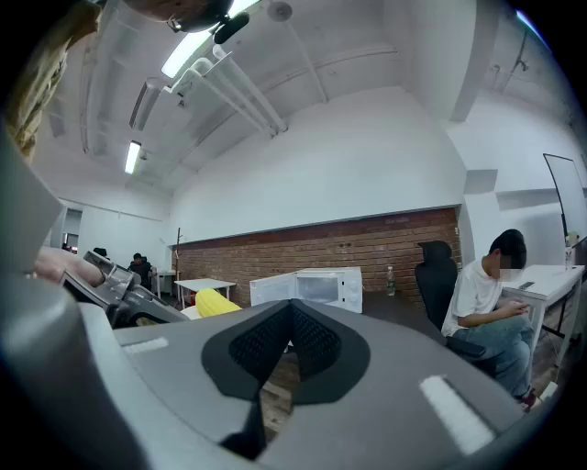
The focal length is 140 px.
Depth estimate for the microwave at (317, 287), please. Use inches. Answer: Roughly 36.4 inches from the viewpoint.
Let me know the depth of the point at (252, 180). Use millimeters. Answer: It's roughly 1768 millimeters from the lens.
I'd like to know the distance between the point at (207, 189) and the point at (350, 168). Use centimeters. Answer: It's about 249.7 centimeters.
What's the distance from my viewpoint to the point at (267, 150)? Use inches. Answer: Roughly 68.1 inches from the viewpoint.
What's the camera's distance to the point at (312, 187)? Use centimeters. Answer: 134.9 centimeters from the camera.
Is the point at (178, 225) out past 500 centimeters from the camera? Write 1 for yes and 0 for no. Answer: 0
